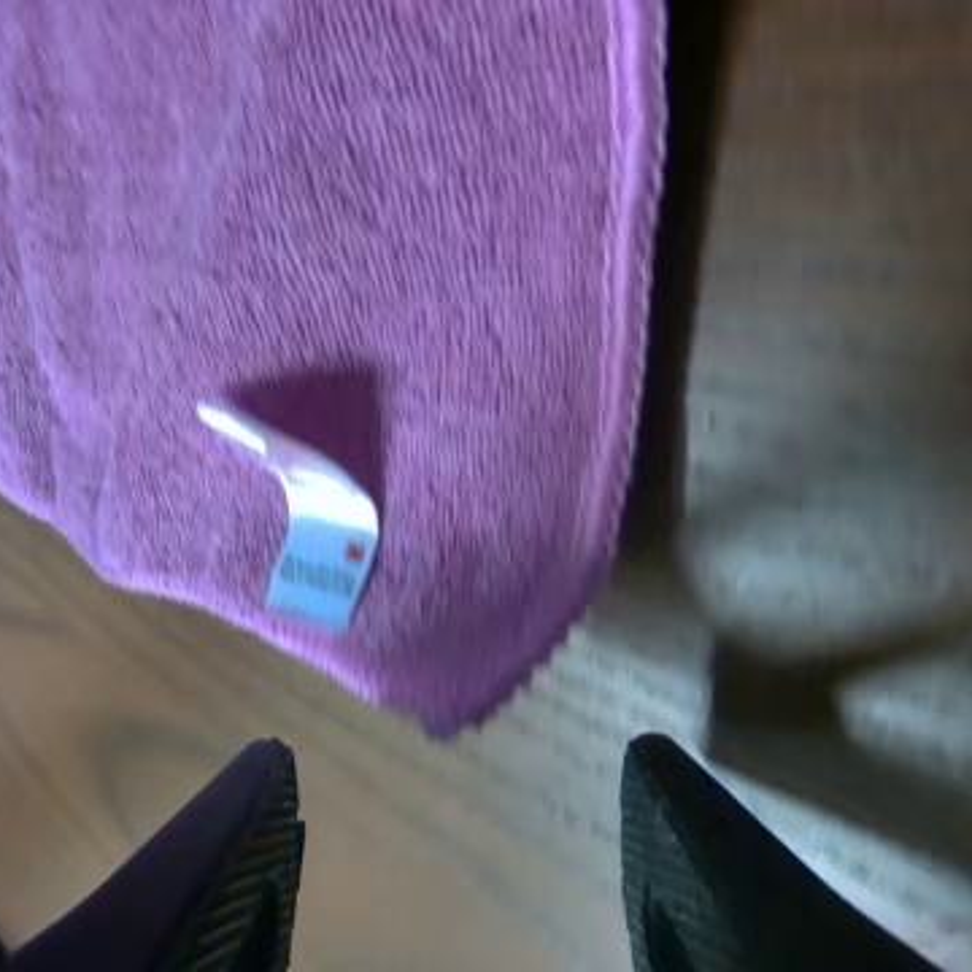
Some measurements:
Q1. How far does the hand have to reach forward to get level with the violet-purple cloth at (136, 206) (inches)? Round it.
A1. 3 inches

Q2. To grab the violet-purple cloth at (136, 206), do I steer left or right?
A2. left

